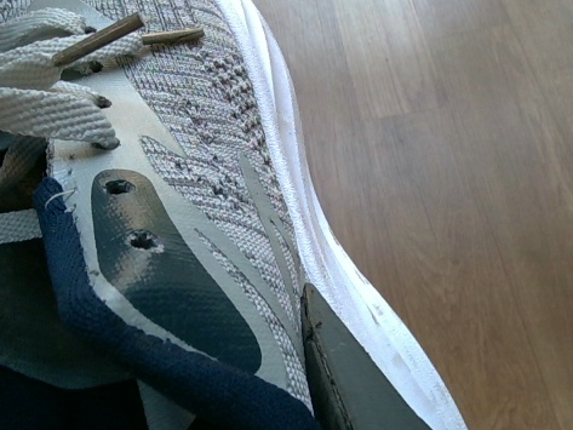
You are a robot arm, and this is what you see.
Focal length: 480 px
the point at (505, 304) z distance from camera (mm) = 528
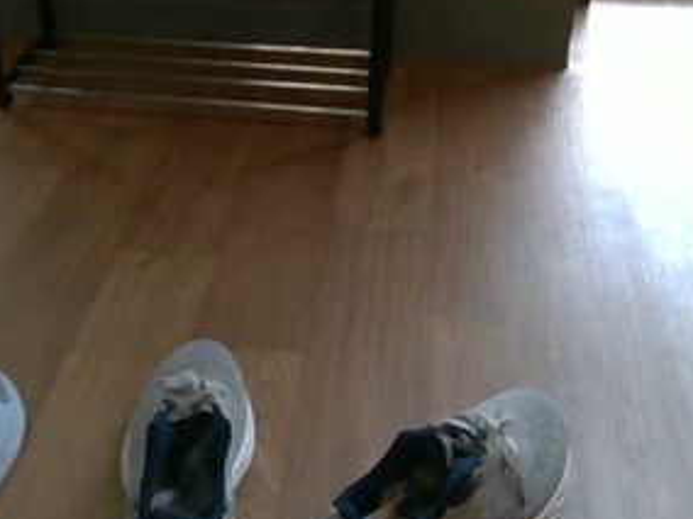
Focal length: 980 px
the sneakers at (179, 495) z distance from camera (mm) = 621
